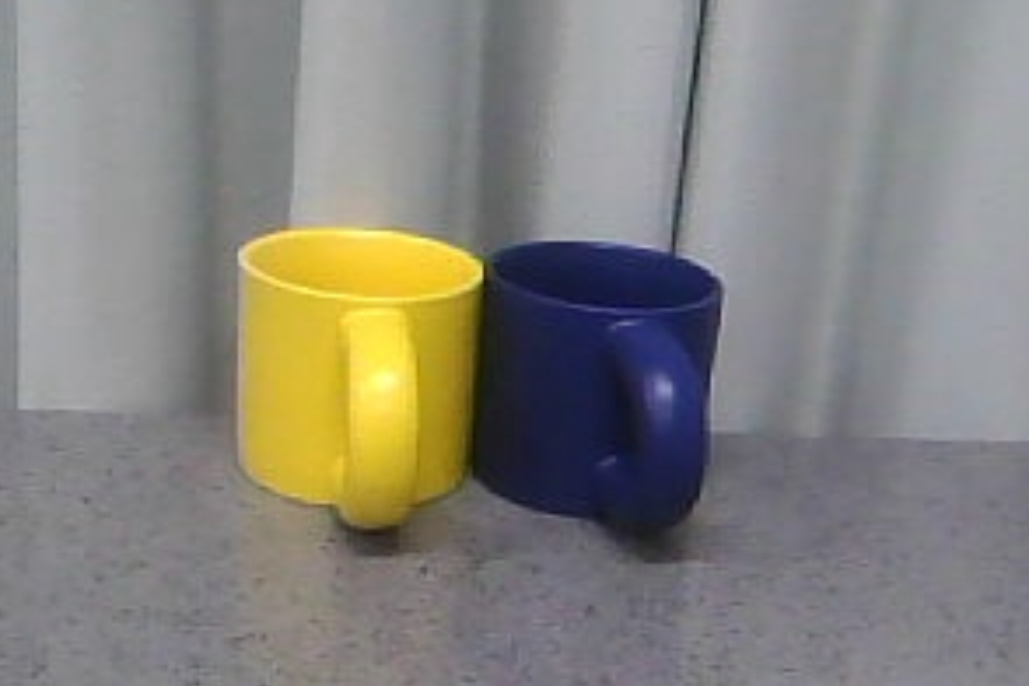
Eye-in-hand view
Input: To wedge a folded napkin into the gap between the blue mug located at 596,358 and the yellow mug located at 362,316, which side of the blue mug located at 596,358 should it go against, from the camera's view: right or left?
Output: Left.
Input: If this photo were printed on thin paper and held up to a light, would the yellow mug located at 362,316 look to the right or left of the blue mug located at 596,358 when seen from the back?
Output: Right.
